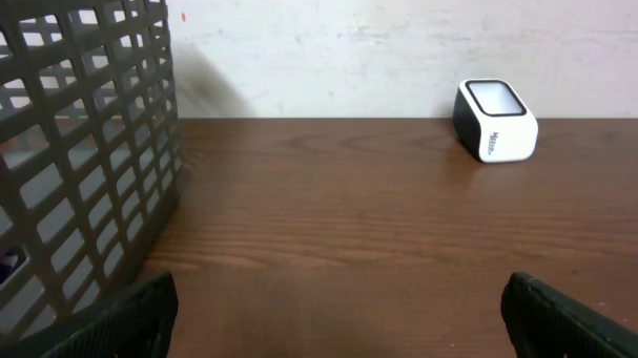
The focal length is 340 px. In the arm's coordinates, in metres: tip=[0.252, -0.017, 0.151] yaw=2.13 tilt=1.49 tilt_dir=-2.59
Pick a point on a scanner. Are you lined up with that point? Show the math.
Scanner: pixel (495, 121)
Where the gripper would land if lowered straight down: below the image
Offset right in the image ≈ 0.217 m
Offset up in the image ≈ 0.371 m
Image right, in the arm's axes = (cos(yaw), sin(yaw)) = (cos(2.13), sin(2.13)) = (-0.531, 0.848)
Image up, in the arm's axes = (-sin(yaw), cos(yaw)) = (-0.848, -0.531)
Move = offset right · image right + offset up · image up = 0.217 · (-0.531, 0.848) + 0.371 · (-0.848, -0.531) = (-0.430, -0.013) m
Goal = tip + move = (0.252, -0.017) + (-0.430, -0.013) = (-0.178, -0.030) m
Length of the move = √((-0.430)² + (-0.013)²) = 0.430 m
Lined up (within 0.02 m)? 0.430 ≥ 0.02, so no
